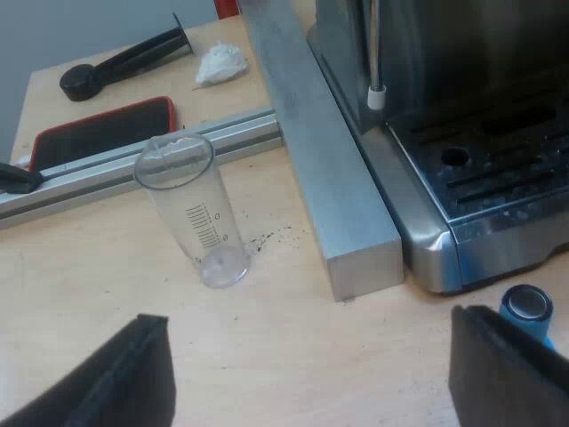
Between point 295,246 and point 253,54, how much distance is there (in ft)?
0.98

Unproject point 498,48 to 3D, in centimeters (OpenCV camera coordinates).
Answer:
(15.1, -13.1, 39.8)

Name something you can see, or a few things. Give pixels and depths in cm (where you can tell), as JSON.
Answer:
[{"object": "white crumpled tissue", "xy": [220, 62], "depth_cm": 59.2}, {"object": "espresso machine", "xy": [480, 178], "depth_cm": 36.4}, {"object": "aluminium rail", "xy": [133, 156]}, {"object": "square metal bar", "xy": [329, 160], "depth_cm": 41.5}, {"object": "clear measuring glass", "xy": [191, 209]}, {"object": "blue tamper", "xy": [526, 307], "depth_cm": 28.3}]

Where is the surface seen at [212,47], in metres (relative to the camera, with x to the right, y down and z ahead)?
(-0.088, -0.202, 0.608)

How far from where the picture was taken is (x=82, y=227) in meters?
0.49

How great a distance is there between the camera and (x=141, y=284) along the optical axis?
1.430 ft

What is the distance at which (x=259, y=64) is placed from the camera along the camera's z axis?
549 millimetres

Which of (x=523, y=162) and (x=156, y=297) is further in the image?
(x=156, y=297)

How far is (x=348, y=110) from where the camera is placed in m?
0.45

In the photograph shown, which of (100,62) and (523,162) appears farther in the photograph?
(100,62)

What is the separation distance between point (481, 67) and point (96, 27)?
1.844ft

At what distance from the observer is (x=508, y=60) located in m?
0.41

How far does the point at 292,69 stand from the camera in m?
0.51

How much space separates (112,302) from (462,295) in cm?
26.6

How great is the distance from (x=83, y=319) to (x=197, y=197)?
0.16m

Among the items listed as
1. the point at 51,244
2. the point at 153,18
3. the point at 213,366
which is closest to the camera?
the point at 213,366

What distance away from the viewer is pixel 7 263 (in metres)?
0.48

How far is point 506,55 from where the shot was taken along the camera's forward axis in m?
0.40
